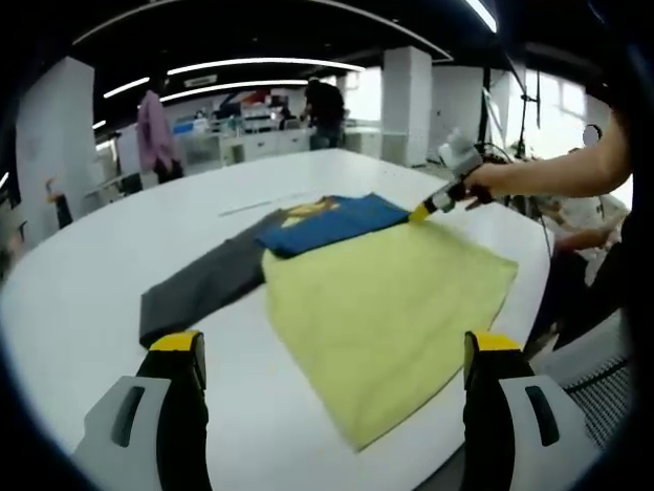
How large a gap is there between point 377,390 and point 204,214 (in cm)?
50.5

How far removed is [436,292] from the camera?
0.262m

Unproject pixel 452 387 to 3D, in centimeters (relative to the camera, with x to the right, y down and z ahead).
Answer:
(11.6, 13.4, 15.2)

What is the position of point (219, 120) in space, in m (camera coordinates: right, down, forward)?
(-2.832, -3.239, 4.632)

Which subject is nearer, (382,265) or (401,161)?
(382,265)

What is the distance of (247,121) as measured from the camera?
4.778m

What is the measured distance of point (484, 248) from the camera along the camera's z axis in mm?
340

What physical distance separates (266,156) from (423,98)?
133.18 inches

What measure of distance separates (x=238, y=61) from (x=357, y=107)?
10.477ft

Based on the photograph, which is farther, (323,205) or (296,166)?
(296,166)

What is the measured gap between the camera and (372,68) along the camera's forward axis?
4.042 m

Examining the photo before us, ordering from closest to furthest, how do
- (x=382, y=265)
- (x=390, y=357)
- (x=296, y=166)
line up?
(x=390, y=357) < (x=382, y=265) < (x=296, y=166)

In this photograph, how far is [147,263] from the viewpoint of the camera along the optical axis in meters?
0.309

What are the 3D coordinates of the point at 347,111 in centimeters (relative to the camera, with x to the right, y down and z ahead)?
(23.5, -159.3, 230.3)

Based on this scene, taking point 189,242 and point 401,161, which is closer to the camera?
point 189,242

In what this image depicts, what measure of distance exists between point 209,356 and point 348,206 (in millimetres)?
399

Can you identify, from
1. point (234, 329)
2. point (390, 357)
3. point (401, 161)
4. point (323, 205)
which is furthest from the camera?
point (401, 161)

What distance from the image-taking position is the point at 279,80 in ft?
15.738

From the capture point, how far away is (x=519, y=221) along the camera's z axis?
0.440 m

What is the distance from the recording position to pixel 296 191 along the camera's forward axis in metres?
0.585

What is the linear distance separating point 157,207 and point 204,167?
1697 mm

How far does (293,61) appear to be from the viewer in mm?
3869

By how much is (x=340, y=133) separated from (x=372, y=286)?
2.384 metres
